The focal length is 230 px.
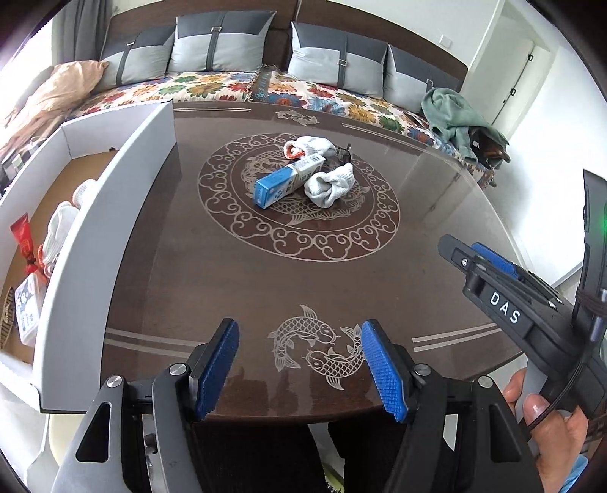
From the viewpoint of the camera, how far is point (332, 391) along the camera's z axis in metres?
0.226

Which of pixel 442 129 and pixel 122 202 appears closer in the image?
pixel 122 202

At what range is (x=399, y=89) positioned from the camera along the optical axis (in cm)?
102.5

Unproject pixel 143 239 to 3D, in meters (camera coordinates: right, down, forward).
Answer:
(-0.211, -0.032, 0.270)

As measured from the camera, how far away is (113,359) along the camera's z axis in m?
0.186

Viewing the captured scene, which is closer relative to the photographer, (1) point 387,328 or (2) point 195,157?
(1) point 387,328

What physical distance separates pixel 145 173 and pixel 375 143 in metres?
0.546

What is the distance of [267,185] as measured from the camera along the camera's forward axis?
301mm

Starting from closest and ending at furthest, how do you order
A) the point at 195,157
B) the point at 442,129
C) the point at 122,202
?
the point at 122,202 < the point at 195,157 < the point at 442,129

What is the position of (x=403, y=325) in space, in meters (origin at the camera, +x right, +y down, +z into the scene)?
(0.144, 0.084, 0.284)

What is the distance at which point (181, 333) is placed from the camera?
225mm

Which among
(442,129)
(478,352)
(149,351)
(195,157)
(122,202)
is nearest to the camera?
(149,351)

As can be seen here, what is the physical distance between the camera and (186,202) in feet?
1.039

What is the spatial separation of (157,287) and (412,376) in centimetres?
27.2

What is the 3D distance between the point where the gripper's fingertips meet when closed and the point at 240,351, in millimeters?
130

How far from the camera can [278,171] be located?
1.052 ft

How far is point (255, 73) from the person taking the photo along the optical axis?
89.9cm

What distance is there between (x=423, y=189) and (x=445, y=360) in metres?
0.392

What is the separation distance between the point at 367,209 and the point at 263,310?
25.0 cm

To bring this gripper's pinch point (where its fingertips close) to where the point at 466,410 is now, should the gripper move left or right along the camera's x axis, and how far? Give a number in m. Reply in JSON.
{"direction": "right", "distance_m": 0.065}

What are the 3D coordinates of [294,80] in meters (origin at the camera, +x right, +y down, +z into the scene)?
(-0.015, -0.944, 0.941)

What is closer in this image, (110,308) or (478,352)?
(110,308)

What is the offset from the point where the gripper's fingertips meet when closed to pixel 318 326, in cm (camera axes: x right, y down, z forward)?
(2.5, 3.8, 13.2)

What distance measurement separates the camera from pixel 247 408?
201 mm

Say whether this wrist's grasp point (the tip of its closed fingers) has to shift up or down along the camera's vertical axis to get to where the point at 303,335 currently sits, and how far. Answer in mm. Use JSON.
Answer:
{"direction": "down", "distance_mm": 46}

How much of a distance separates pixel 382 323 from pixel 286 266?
0.143 m

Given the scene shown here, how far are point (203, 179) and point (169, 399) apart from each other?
360 millimetres
